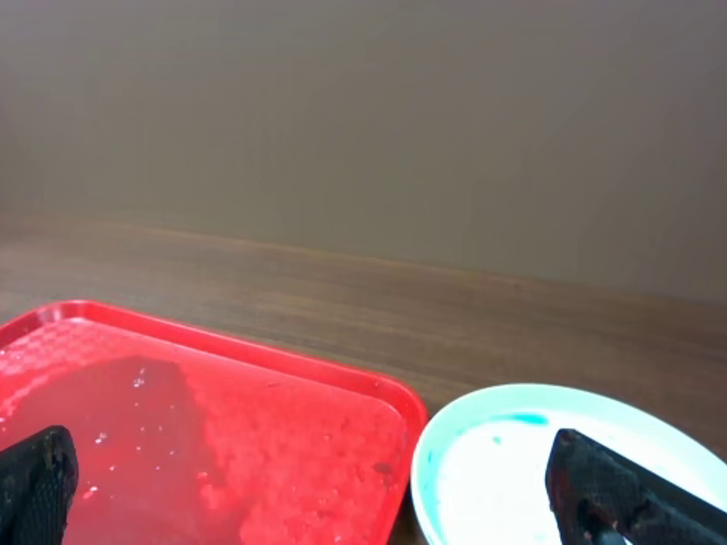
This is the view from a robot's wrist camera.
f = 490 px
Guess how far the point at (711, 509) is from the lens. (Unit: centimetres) The point at (711, 509) sits about 6.9 cm away.
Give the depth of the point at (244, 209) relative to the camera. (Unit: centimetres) About 68.1 cm from the camera.
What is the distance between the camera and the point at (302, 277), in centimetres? 58.2 cm, roughly.
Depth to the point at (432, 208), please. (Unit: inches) Roughly 23.9 in from the viewpoint.
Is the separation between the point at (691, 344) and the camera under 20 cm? no
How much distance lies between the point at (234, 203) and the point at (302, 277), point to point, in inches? I get 7.1 in.
